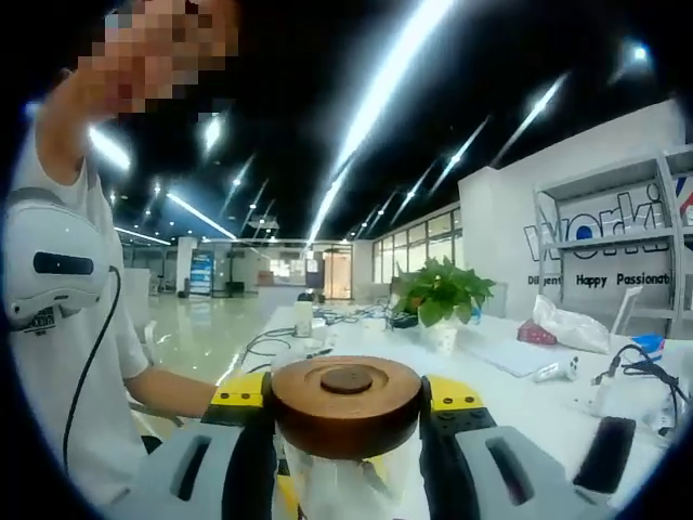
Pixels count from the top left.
Between the surface at 273,335 and the surface at 423,109, the one that lies farther from the camera is the surface at 423,109.
Between the surface at 421,307 and the surface at 364,169, the lens is nearest to the surface at 421,307.
The straight-line distance between the surface at 447,215 and the surface at 421,307 is 4.4 metres.
The surface at 539,335 appears at a camera distance of 0.6 metres.
The range from the camera to the surface at 447,215 is 4.6 metres.
From the look of it, the surface at 257,179 is 3.7 metres from the camera.
The surface at 257,179 and the surface at 364,169 sit about 1.9 metres from each other.
